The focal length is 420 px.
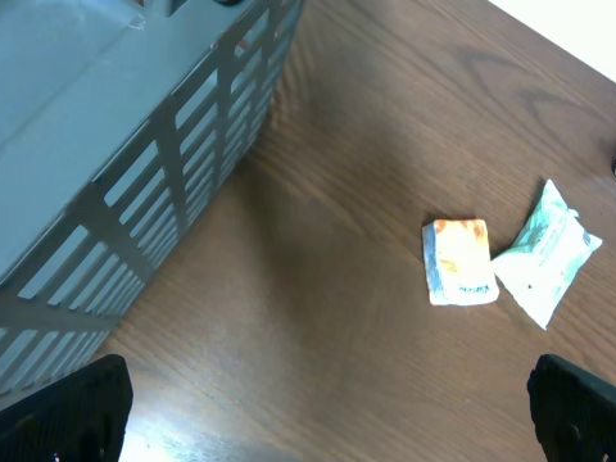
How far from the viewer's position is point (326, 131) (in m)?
0.404

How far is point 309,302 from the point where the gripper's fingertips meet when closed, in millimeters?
260

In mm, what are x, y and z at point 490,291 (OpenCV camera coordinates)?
(159, 53, 353)

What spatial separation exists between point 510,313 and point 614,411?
1.149ft

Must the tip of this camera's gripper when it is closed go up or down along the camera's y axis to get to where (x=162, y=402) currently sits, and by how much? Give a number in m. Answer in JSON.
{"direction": "down", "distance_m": 0.094}

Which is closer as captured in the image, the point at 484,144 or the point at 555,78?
the point at 484,144

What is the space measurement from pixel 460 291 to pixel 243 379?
19.3 cm

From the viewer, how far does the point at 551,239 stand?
370 mm

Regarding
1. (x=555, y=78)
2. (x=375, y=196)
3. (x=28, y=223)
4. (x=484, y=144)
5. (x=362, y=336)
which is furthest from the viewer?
(x=555, y=78)

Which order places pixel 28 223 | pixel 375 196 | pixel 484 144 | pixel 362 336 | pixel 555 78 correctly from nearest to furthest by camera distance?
pixel 28 223
pixel 362 336
pixel 375 196
pixel 484 144
pixel 555 78

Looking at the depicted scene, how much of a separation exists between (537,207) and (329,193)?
20.4cm

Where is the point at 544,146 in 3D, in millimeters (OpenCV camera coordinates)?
(261, -93, 445)

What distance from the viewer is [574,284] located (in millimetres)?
402

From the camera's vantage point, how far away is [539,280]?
0.363 metres

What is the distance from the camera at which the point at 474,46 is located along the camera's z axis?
0.468m

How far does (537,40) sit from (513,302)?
0.327 m

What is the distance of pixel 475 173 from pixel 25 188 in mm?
407

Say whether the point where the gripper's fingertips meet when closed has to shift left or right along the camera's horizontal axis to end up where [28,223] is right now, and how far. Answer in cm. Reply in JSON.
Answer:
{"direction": "left", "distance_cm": 6.0}

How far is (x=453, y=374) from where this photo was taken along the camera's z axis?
357mm

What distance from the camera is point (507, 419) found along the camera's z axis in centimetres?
35.3

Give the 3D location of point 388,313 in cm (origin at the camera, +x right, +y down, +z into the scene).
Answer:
(7.1, 7.3, 36.2)

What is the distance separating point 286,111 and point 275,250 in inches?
5.47

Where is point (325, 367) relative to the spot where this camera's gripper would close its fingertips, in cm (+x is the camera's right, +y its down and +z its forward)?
(1.1, 7.8, 24.6)

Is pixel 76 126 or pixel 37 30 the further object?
pixel 37 30

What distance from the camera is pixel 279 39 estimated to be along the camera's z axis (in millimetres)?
213

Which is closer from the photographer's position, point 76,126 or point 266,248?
point 76,126

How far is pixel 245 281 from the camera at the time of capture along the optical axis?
1.149 feet
